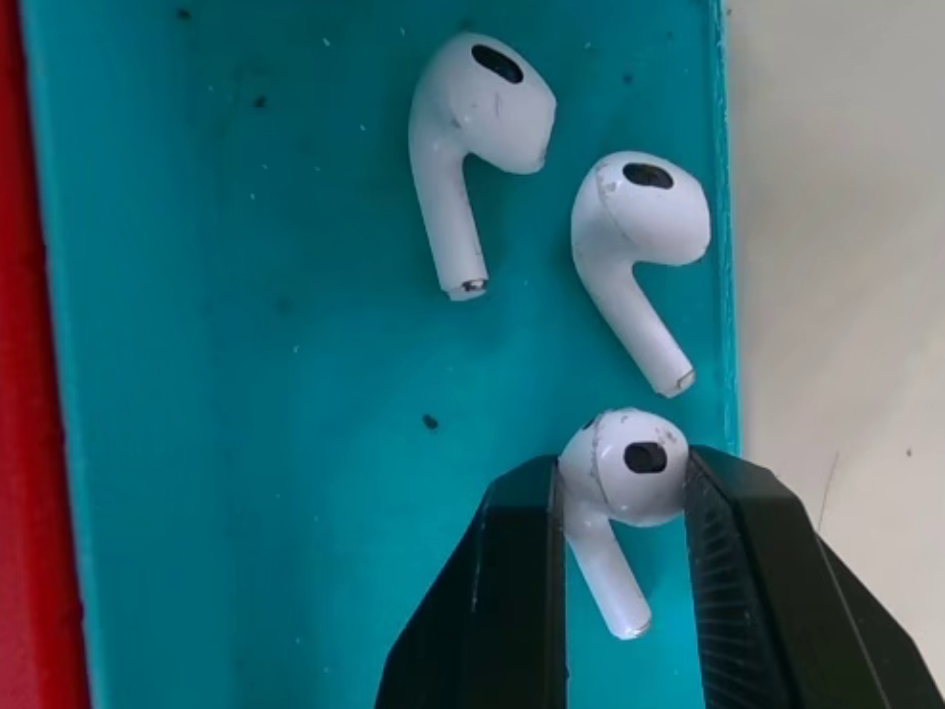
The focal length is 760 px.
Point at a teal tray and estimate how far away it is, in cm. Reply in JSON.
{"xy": [259, 336], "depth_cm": 12.0}
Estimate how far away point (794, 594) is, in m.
0.067
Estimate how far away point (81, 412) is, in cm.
8.9
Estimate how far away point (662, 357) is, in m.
0.122
